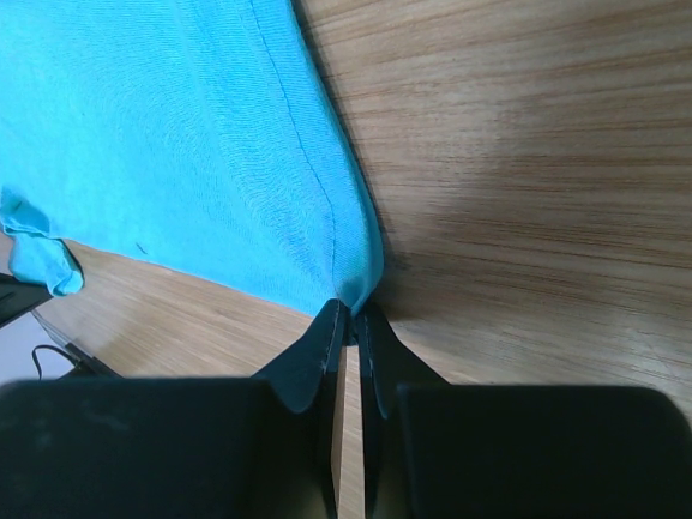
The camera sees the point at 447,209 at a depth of 108 mm.
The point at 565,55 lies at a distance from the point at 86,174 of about 250 mm.
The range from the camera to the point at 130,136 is 191 mm.
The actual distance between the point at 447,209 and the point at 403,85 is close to 29 mm.
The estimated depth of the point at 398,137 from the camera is 105 mm.
